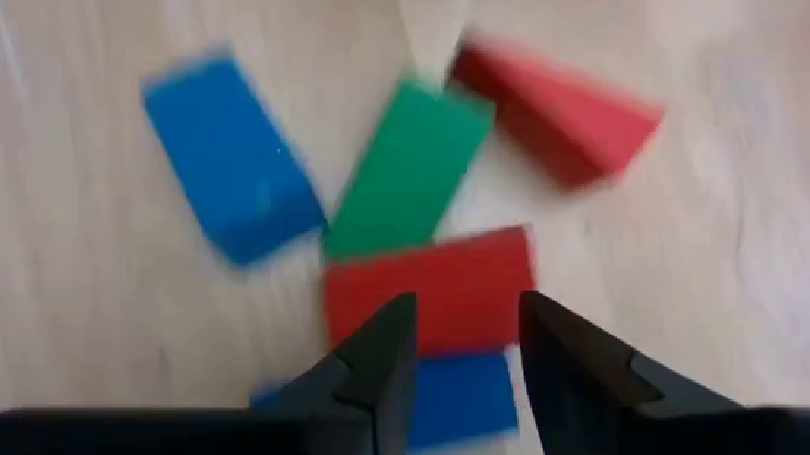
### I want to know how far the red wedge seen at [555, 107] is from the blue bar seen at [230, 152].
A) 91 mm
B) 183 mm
A)

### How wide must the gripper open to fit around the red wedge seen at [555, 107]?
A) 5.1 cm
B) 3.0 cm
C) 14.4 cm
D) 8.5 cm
B)

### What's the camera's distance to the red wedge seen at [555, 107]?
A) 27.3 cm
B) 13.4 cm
B)

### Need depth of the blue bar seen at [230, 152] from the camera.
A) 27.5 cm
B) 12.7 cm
B)

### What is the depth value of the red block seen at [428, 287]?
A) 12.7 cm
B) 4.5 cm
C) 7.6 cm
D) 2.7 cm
A)

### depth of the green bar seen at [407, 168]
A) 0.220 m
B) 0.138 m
B)

